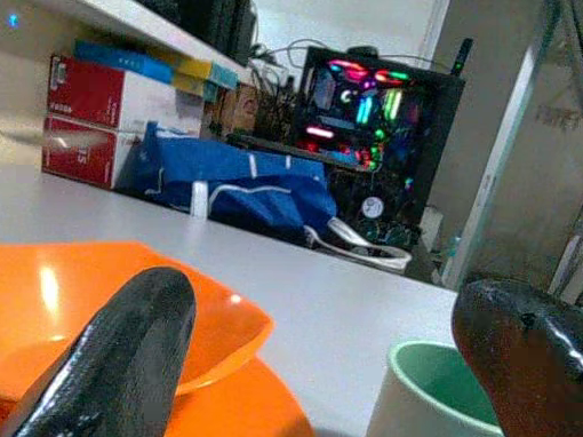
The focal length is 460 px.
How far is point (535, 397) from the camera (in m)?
0.075
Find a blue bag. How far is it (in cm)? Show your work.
Position in the image: (265, 193)
Endpoints: (136, 159), (335, 209)
Span in the image = √((335 − 136)² + (209 − 159)²) = 205 px
True span ≈ 37.0 cm
Depth = focal length × true span ÷ span in the image = 460 × 37.0 ÷ 205 = 83.0 cm
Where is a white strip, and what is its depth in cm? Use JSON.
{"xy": [223, 188], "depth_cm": 74.7}
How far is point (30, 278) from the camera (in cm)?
28.7
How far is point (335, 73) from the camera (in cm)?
118.8
